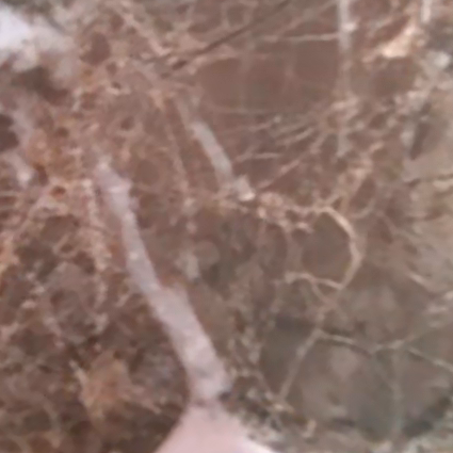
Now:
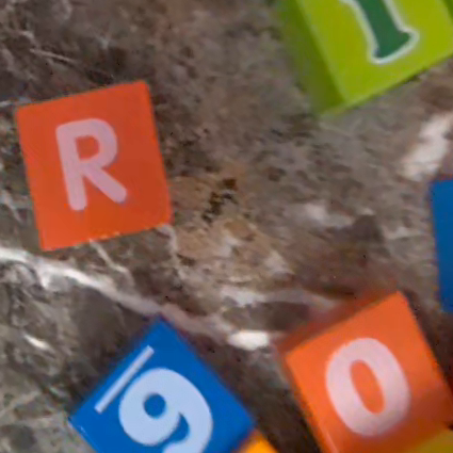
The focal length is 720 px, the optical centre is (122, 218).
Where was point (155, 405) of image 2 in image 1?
out of view
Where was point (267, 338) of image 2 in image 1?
out of view
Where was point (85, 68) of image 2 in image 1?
out of view
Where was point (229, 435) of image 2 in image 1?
out of view
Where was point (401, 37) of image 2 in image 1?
out of view
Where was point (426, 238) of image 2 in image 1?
out of view
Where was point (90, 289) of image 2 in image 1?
out of view
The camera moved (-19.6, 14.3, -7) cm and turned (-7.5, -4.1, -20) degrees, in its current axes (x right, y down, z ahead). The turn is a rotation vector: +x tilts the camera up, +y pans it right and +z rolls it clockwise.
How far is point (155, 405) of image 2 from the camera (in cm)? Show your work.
Same point in image 1: out of view, so can't triangulate
Estimated depth ≈ 15.3 cm
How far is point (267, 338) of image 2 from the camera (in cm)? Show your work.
Same point in image 1: out of view, so can't triangulate
Estimated depth ≈ 17.0 cm
